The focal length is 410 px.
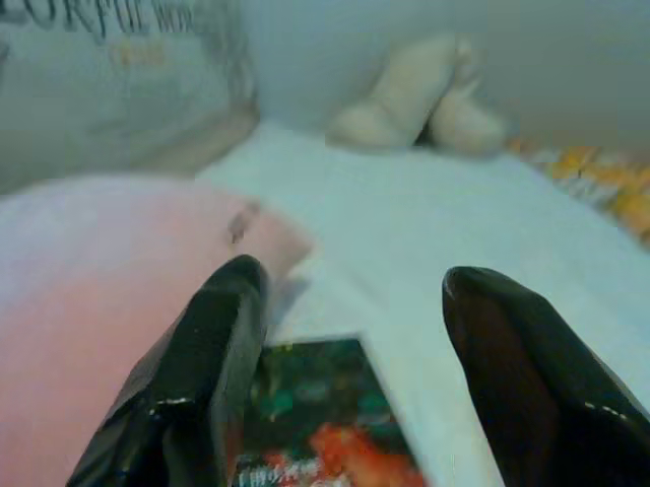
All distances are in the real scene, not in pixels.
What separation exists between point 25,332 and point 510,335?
0.679 feet

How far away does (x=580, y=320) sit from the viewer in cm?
45.6

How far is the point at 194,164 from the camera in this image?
2.743 ft

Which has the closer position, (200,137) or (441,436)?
(441,436)

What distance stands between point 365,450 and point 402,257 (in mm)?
313

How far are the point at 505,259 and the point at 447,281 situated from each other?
521 mm

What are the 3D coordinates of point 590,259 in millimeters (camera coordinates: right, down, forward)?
(389, 27, 595)

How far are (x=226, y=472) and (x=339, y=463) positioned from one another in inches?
9.04

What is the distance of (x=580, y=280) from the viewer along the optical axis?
1.758 ft

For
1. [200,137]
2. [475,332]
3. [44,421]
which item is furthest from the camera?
[200,137]

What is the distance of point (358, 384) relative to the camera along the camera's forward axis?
0.331 metres

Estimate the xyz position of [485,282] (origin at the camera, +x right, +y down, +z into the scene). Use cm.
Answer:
(3.4, 0.9, 8.7)

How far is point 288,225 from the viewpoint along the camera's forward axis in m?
0.403

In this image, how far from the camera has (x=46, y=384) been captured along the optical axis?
171 millimetres

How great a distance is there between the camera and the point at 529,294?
7.8 centimetres

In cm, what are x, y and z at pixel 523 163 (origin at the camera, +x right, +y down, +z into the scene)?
(50.9, -19.6, 104.0)

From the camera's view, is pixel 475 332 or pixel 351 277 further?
pixel 351 277

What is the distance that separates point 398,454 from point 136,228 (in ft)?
0.777

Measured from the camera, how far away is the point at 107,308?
209 millimetres

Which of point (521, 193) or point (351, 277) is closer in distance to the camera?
point (351, 277)

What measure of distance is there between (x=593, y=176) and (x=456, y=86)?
0.399 m

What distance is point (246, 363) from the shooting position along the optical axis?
7.7 centimetres

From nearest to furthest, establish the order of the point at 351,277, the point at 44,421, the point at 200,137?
the point at 44,421
the point at 351,277
the point at 200,137
